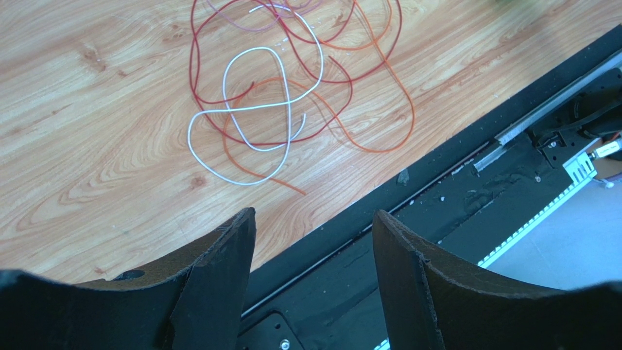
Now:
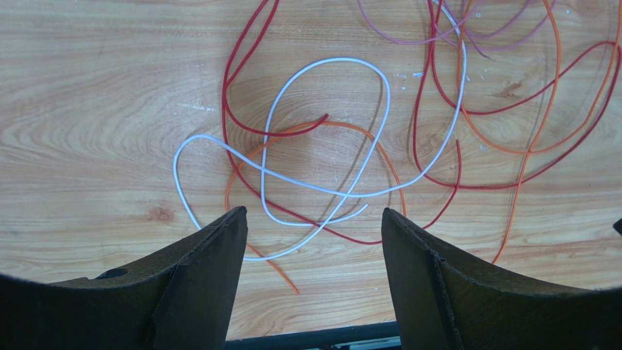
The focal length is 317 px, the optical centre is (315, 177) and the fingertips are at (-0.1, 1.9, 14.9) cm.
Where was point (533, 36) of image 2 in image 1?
out of view
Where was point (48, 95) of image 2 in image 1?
[114, 145]
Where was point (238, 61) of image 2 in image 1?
[194, 81]
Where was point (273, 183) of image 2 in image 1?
[248, 131]
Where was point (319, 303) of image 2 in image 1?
[323, 194]
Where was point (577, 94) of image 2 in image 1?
[376, 2]
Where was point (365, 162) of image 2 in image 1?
[287, 94]
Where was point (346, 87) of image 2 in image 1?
[254, 64]
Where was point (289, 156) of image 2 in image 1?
[247, 113]
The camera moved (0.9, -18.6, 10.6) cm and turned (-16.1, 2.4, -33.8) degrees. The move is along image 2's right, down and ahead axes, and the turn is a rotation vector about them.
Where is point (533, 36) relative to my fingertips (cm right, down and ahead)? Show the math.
Same point in image 1: out of view, so can't triangulate
Depth ≈ 21.9 cm
Right of the camera ≈ 15.3 cm
Down from the camera ≈ -9.9 cm
From the fingertips = (right, down, depth) - fingertips = (15.3, -9.9, 21.9) - (-0.1, 1.9, 14.9) = (15.4, -11.8, 7.0) cm
Between the fingers? no
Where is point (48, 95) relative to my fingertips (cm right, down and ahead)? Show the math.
Same point in image 1: (114, 145)
Lens distortion: small
Corrected for the turn = (114, 145) rotated by (16.1, -2.4, 33.8) degrees = (157, -80)
Disparity in y = -80 - 95 = -175 px
Pixels from centre = -80 - 177 = -257 px
Depth = (focal length × move down - pixels from centre × move ahead) / disparity = (317 × (-18.6) - (-257) × 10.6) / (-175) = (-5896.2 - (-2724.2)) / (-175) = -3172 / (-175) = 18.1 cm
Right of the camera ≈ -15.5 cm
Down from the camera ≈ -4.8 cm
From the fingertips = (right, down, depth) - fingertips = (-15.5, -4.8, 18.1) - (-0.1, 1.9, 14.9) = (-15.4, -6.7, 3.2) cm
Between the fingers? no
